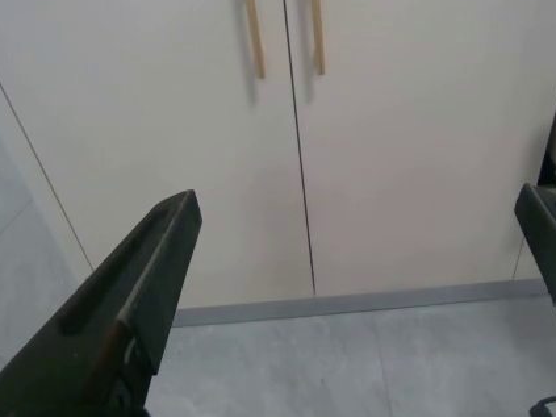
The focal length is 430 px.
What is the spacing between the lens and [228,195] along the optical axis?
732mm

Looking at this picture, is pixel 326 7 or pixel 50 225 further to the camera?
pixel 50 225

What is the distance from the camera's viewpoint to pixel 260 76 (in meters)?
0.60

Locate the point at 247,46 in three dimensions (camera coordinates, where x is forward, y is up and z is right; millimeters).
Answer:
(598, 220, -39)

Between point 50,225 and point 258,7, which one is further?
point 50,225

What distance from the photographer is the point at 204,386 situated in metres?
0.87

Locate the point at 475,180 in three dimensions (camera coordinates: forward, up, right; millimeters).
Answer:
(712, 49, 343)

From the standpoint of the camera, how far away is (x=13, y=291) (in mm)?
655

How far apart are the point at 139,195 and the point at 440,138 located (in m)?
0.50

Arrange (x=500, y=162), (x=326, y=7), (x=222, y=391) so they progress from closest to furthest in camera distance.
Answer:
(x=326, y=7) → (x=500, y=162) → (x=222, y=391)

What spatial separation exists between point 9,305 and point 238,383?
43.0 centimetres

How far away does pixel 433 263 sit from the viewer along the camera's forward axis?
32.44 inches

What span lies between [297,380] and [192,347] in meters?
0.24

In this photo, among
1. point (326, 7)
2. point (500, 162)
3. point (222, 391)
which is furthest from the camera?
point (222, 391)

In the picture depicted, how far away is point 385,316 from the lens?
93.5cm

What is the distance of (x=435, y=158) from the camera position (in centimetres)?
68.9

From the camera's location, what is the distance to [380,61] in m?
0.60

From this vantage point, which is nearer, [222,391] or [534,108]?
[534,108]

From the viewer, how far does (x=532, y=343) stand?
83.7 centimetres

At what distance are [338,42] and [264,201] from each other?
28.5 centimetres

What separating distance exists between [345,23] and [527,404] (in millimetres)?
752

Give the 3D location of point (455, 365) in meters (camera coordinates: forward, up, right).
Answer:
(0.831, -0.321, 0.363)

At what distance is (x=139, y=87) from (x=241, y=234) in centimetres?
29.3
